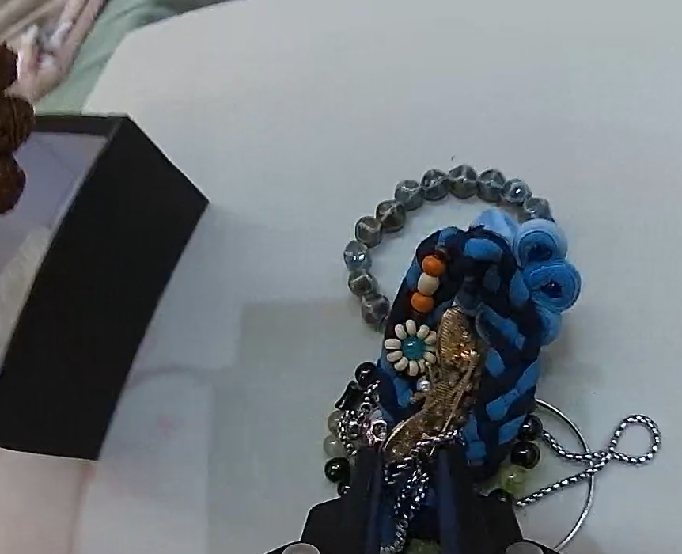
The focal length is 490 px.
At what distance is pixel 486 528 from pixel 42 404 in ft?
0.47

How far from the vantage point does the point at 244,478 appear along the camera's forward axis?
147 millimetres

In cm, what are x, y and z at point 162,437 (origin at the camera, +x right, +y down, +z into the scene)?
(-6.6, 5.6, 16.3)

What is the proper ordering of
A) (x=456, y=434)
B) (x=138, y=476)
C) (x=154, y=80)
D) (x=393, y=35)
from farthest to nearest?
1. (x=154, y=80)
2. (x=393, y=35)
3. (x=138, y=476)
4. (x=456, y=434)

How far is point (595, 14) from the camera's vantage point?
179 millimetres

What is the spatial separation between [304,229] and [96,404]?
0.10 m

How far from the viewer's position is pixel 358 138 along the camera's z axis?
7.34 inches

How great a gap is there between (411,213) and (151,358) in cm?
11.1

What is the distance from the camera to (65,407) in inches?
5.88

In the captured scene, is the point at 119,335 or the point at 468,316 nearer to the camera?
the point at 468,316

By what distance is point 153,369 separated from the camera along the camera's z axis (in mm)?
175

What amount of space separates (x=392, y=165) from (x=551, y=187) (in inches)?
2.27

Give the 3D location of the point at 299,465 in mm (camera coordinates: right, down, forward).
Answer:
(-14, 58, 144)

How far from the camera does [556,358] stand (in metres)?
0.13

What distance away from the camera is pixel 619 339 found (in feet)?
0.42

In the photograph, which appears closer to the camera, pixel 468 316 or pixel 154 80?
pixel 468 316

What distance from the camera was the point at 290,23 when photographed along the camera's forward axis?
0.23 m

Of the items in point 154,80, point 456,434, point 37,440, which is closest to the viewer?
point 456,434

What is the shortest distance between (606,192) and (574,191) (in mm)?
11

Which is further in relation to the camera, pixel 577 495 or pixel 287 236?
pixel 287 236

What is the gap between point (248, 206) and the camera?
19.0cm

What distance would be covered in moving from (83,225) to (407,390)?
0.371ft

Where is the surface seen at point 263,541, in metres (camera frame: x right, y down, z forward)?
(-0.027, 0.082, 0.137)
